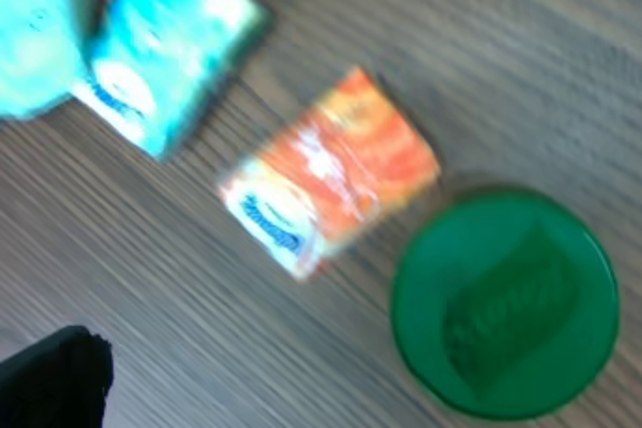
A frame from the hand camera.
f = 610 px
Operator: If paint floods the photo upward from the bottom, does the teal packet located at (183,23) stay clear of it longer than the green-lidded jar? Answer in JSON.
Robot: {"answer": "yes"}
Operator: Measuring each object's horizontal distance from the right edge of the image, which is farther, the green-lidded jar or the teal packet located at (183,23)? Answer in JSON.
Robot: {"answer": "the teal packet"}
Operator: Should a planner that only sees the left half of the picture be able to grasp the green-lidded jar? Answer in JSON.
Robot: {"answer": "no"}
Operator: If you read the photo like a line of English text, does the teal packet located at (183,23) come before or after the middle? Answer in JSON.
Robot: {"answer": "before"}
